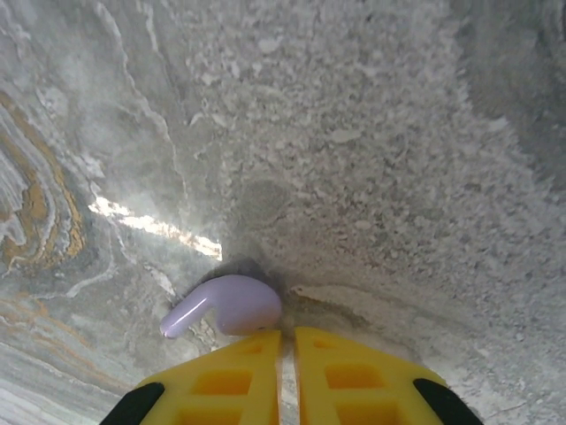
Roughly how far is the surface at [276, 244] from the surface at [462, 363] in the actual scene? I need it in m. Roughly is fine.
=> Just about 0.06 m.
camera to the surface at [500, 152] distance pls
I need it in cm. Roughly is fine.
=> Its depth is about 7 cm.
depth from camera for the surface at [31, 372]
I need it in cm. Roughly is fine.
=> The surface at [31, 372] sits about 11 cm away.
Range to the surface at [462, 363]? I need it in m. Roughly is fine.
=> Maybe 0.09 m.
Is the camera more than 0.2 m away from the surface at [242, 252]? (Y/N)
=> N
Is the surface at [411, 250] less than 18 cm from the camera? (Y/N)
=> Y
